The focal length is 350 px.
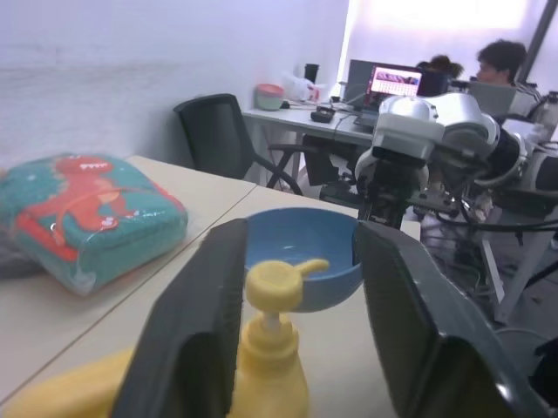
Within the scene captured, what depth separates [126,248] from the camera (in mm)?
454

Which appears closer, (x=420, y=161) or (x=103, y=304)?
(x=420, y=161)

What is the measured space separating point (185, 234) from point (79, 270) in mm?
176

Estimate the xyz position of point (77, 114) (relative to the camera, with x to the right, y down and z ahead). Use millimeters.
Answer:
(-416, -197, 705)

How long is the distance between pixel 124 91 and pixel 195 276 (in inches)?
34.59

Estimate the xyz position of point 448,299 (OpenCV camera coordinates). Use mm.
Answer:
(30, 16, 61)

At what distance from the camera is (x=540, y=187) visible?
0.365 meters

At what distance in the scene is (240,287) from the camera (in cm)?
7.7

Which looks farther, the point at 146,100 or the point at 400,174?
the point at 146,100

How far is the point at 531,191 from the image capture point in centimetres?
36.7

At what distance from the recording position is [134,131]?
0.862 m

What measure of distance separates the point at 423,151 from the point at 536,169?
163mm

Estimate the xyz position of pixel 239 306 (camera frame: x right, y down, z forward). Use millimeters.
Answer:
(-9, 21, 76)

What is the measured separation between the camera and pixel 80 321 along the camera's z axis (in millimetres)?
415

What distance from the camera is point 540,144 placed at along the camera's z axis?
0.369m

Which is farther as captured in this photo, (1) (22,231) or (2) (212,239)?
(1) (22,231)

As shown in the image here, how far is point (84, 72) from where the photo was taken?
0.712m

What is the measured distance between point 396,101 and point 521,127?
178 millimetres

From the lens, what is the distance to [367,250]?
8.9cm

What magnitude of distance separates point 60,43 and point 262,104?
0.833 meters

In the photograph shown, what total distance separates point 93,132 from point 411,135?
708mm

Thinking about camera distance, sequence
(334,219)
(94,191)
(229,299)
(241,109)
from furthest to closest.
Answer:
1. (241,109)
2. (94,191)
3. (334,219)
4. (229,299)

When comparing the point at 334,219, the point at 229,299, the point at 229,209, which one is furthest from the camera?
the point at 229,209
